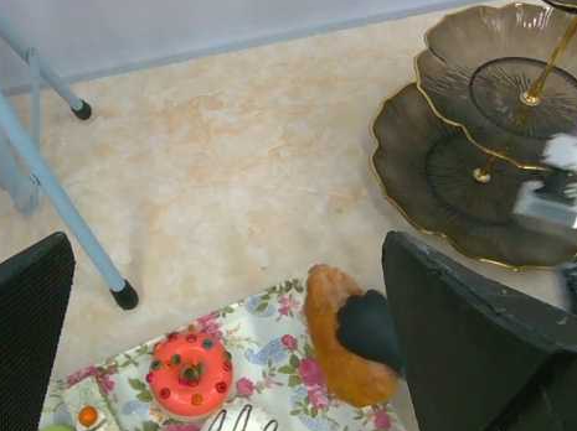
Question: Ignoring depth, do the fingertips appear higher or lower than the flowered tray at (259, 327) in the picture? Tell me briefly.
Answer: In the picture, the fingertips appear higher than the flowered tray at (259, 327).

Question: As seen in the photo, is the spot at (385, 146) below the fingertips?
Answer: No.

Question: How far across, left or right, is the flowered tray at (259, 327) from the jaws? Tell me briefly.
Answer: 2.8 cm to the right or so.

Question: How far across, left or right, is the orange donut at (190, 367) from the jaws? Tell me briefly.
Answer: 2.9 cm to the left or so.

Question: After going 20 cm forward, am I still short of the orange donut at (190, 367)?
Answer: No.

